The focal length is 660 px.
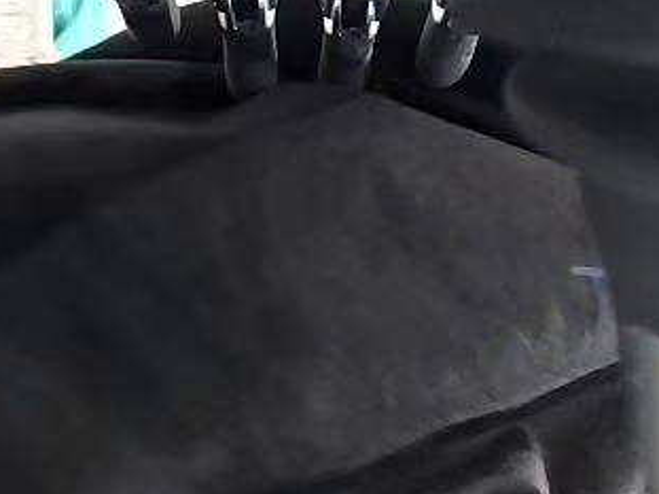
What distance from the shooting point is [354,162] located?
16.1 centimetres

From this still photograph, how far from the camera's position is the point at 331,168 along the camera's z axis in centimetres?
16.0

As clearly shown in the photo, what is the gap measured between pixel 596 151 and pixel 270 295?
0.299 feet

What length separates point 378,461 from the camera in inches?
5.86

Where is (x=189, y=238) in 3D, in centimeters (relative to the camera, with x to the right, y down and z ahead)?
(-3.2, -0.2, 14.9)

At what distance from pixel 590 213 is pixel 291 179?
8.4 centimetres

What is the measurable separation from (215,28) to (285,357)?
7.9cm

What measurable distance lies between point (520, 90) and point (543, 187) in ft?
0.31

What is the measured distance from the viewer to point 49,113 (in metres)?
0.15

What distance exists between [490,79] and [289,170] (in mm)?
60

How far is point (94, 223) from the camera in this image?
5.78 inches

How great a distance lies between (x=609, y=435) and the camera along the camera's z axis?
0.16 metres

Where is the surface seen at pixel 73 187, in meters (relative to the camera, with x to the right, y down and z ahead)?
(-0.057, -0.013, 0.147)

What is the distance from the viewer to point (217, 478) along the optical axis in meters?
0.14

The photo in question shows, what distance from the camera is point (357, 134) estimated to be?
0.526ft

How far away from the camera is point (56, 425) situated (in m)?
0.15

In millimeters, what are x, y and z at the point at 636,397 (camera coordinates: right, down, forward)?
(46, 22, 100)
